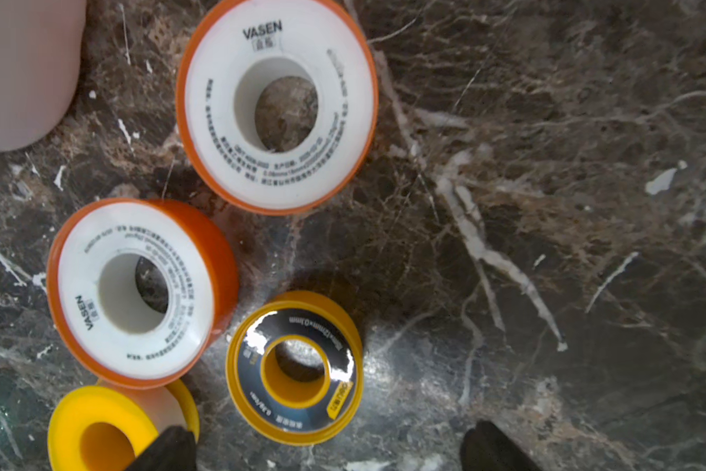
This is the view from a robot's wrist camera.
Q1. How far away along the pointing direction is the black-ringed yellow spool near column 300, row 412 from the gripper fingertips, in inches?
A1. 1.5 inches or so.

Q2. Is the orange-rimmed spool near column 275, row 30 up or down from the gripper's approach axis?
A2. Move the gripper up.

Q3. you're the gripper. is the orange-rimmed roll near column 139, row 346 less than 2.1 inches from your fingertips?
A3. No.

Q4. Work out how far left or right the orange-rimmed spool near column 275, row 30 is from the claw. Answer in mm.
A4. From here, 19 millimetres left.

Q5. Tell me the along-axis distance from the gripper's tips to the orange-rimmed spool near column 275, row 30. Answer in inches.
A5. 3.0 inches more.

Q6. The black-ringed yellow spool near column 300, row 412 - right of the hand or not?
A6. No.

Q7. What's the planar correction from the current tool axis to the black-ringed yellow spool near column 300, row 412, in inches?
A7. You'd move 0.5 inches left and 1.4 inches down.

